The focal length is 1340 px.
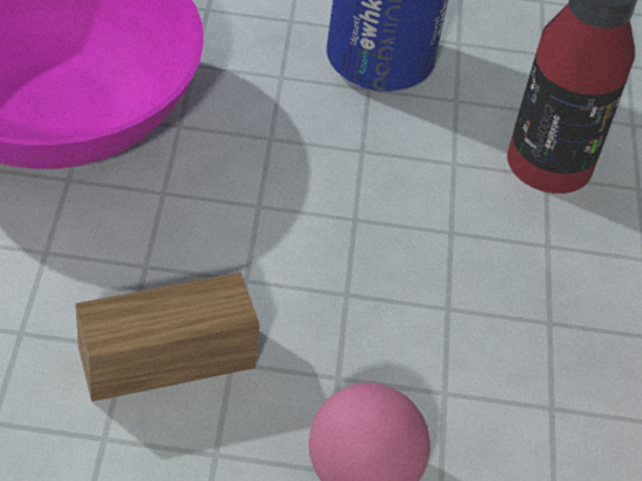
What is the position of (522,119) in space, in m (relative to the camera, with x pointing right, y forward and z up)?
(0.101, 0.672, 0.061)

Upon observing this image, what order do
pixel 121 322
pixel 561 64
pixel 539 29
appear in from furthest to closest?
pixel 539 29 > pixel 561 64 > pixel 121 322

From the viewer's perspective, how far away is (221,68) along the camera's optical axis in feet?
2.38

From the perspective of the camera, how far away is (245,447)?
57.2 cm

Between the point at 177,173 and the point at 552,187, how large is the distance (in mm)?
190

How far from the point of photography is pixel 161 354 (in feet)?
1.86

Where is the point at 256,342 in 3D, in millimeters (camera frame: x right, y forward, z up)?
(-28, 583, -45)

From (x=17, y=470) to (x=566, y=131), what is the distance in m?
0.30

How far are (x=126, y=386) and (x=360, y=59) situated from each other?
22.8cm

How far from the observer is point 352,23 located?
0.69 metres

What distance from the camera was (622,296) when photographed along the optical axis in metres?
0.65

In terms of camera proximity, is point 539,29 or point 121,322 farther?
point 539,29

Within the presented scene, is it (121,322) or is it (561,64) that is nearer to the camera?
(121,322)

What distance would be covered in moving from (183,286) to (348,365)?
0.275ft

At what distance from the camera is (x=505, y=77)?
2.433 feet

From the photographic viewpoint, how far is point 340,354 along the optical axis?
0.61 metres

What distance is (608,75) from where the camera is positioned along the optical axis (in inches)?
24.68
